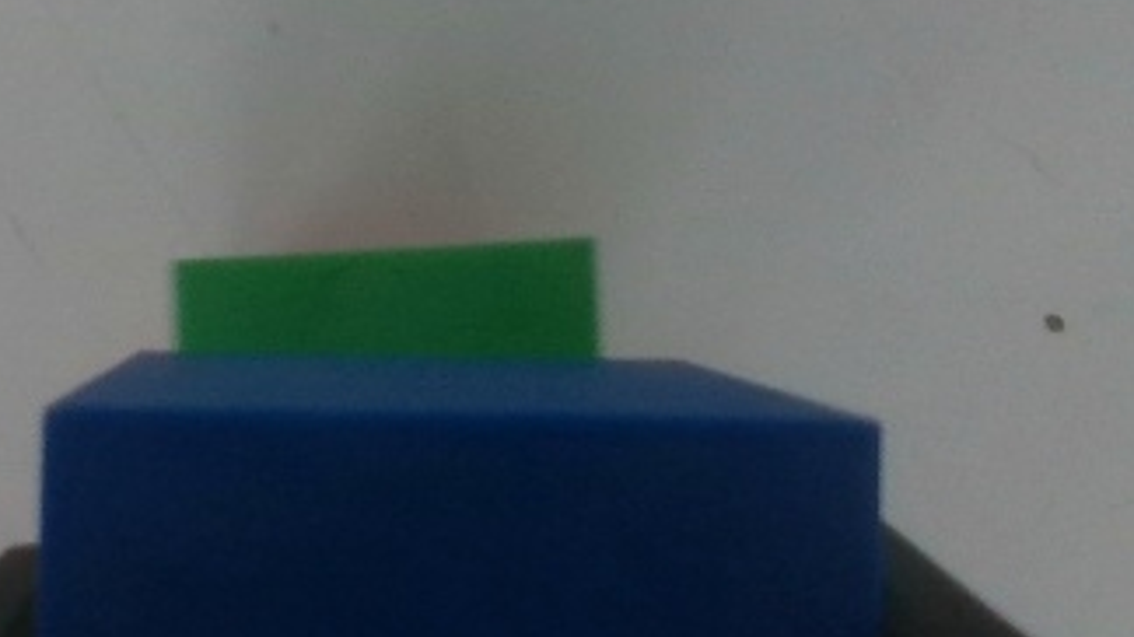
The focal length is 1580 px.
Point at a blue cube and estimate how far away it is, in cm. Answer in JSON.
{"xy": [456, 621], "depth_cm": 10.8}
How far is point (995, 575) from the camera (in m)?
0.280
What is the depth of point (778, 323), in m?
0.282
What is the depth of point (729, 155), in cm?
28.4
